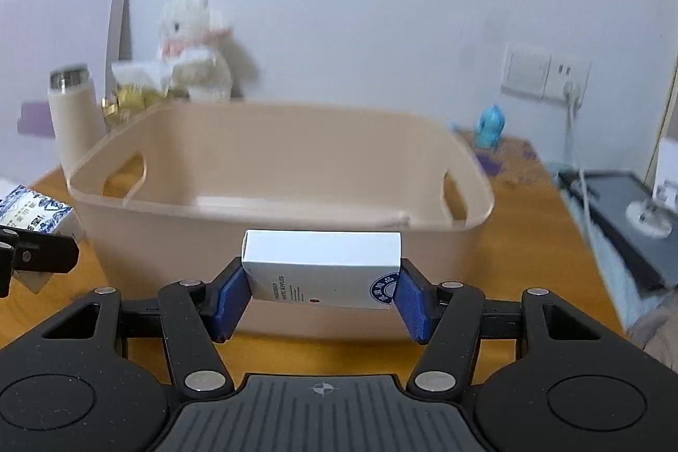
What length does the white box at (292, 266) have (cm)?

5.1 cm.

Estimate depth: the blue figurine. In cm, please.

60.1 cm.

At what distance from the camera does the white box at (292, 266) appear (cm)?

12.5 cm.

